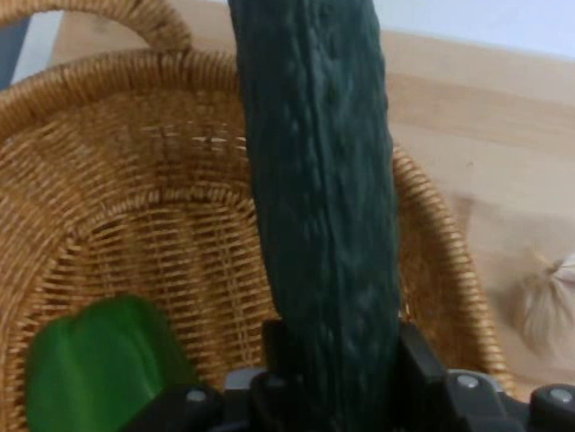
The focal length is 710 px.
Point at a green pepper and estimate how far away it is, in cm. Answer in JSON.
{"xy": [95, 380], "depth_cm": 28.0}
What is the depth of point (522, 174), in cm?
31.2
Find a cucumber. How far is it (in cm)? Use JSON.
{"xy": [323, 185], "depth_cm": 14.6}
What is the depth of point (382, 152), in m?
0.152
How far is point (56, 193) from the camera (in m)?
0.330
